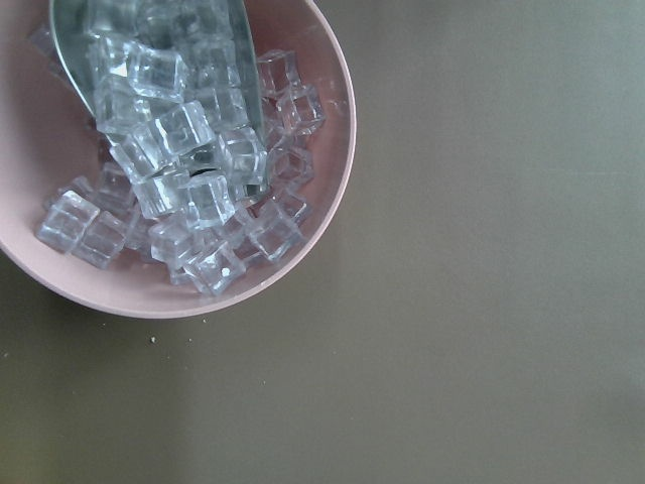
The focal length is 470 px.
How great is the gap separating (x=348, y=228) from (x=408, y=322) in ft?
0.273

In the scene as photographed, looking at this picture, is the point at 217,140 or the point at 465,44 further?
the point at 465,44

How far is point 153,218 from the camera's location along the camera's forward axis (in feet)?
0.826

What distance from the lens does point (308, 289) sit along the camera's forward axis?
33.9 centimetres

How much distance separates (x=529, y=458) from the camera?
1.172 feet

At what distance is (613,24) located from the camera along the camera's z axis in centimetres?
36.3

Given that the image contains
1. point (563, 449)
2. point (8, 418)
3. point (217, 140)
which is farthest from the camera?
point (563, 449)

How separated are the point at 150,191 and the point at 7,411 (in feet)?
0.668

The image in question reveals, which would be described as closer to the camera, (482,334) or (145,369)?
(145,369)

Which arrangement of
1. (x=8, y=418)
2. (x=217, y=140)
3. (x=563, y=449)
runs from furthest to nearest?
(x=563, y=449), (x=8, y=418), (x=217, y=140)

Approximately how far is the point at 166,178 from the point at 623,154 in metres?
0.340

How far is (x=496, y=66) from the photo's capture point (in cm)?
35.3

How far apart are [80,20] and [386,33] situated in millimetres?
205

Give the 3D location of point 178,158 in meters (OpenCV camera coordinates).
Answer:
(-0.076, -0.043, 0.246)

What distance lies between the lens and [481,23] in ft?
1.153

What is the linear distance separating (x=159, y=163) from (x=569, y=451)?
0.363m

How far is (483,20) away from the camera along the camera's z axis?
1.154ft

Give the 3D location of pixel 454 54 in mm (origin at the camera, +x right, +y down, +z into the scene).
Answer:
(98, -139, 349)

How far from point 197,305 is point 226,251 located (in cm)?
3.3

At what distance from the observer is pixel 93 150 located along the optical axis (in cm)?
30.5

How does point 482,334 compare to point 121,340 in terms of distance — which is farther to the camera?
point 482,334

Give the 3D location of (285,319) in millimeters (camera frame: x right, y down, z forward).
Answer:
(-28, 57, 337)

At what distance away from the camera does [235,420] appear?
0.334 meters
